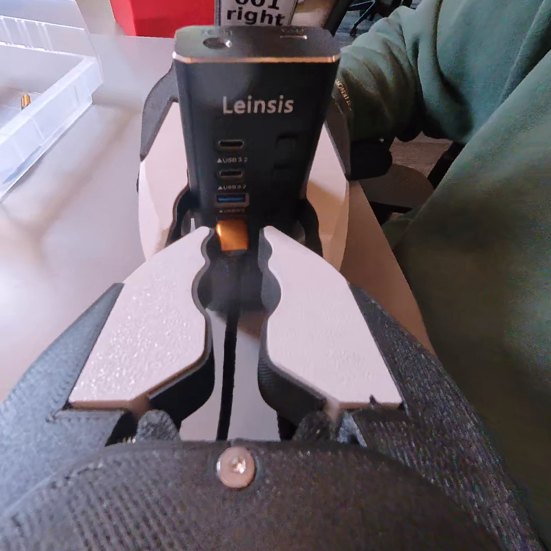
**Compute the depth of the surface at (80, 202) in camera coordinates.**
26.1 centimeters

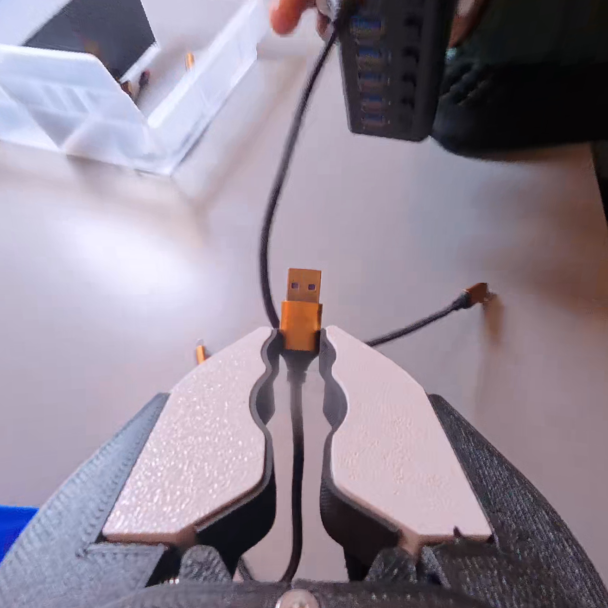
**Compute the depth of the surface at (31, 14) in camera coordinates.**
48.0 centimeters

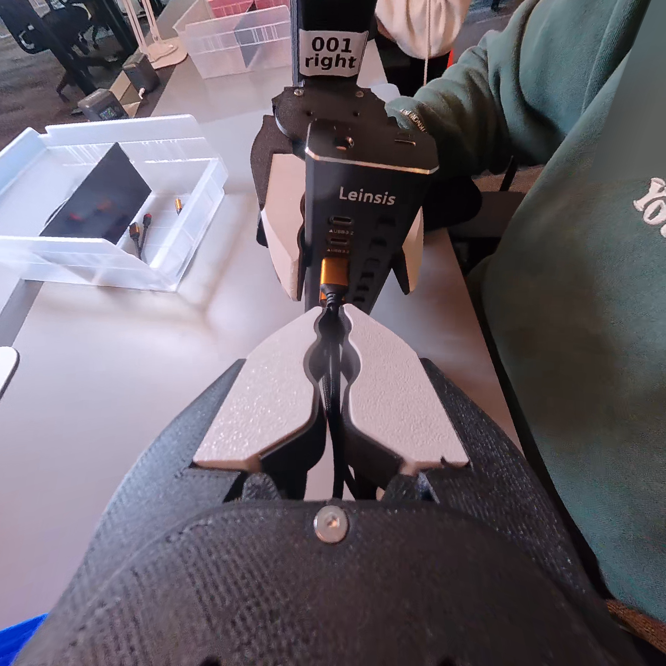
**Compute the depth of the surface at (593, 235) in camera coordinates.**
18.8 centimeters

